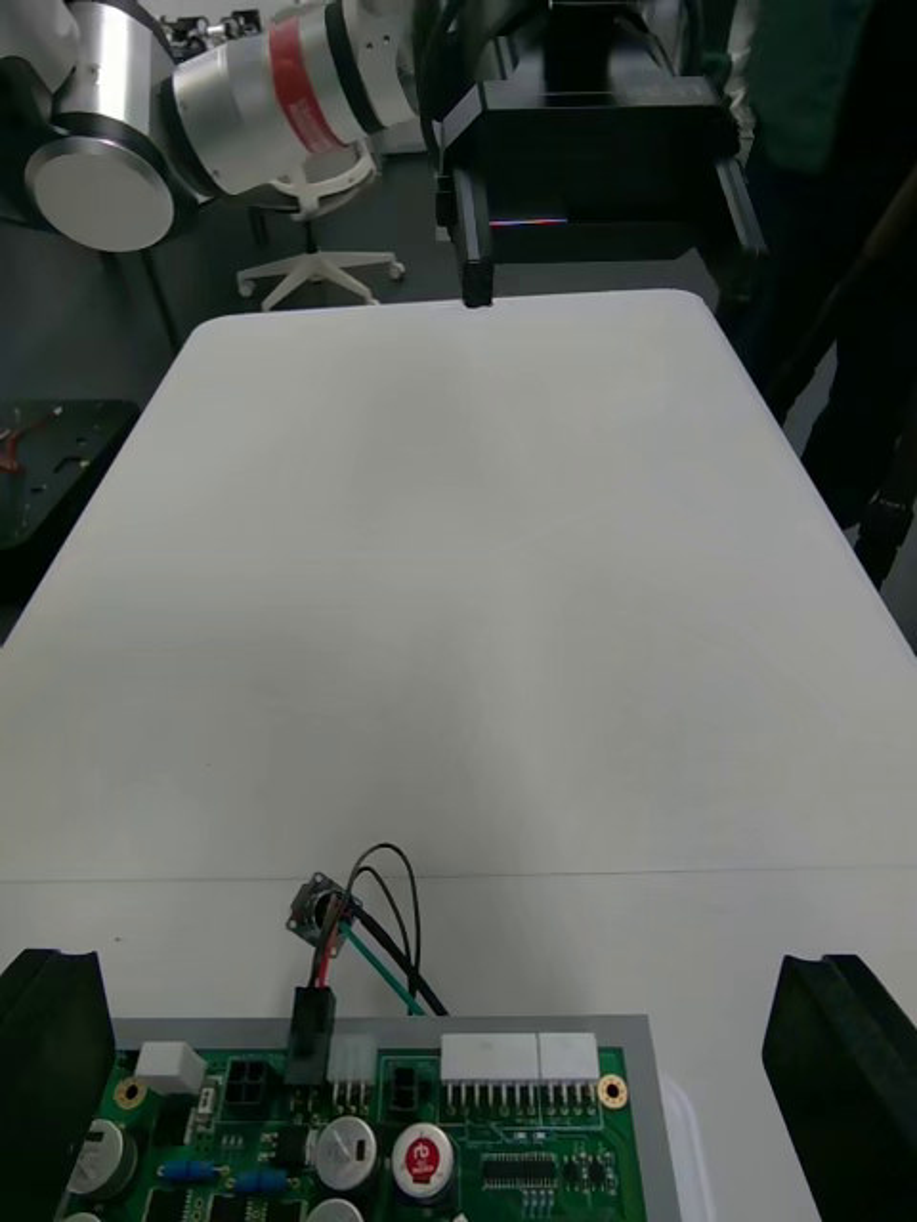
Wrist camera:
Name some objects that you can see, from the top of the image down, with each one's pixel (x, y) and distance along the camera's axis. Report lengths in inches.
white office chair: [316, 199]; 107.2 in
small connector with wires: [308, 1053]; 9.4 in
green circuit board: [537, 1154]; 8.9 in

